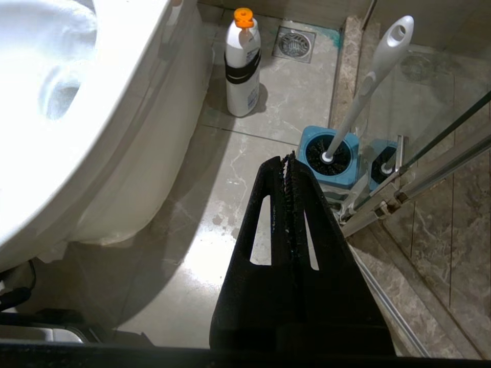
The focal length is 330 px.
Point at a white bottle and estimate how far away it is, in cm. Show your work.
Position in the image: (242, 61)
Edges: (224, 61), (259, 63)
Apparent span = sqrt((259 - 224)^2 + (63 - 61)^2) = 35 px
True span: about 6.7 cm
Depth = focal length * true span / apparent span = 330 * 6.7 / 35 = 63.2 cm
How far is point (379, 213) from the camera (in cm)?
44.6
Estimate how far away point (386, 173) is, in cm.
41.3
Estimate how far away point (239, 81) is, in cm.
65.1
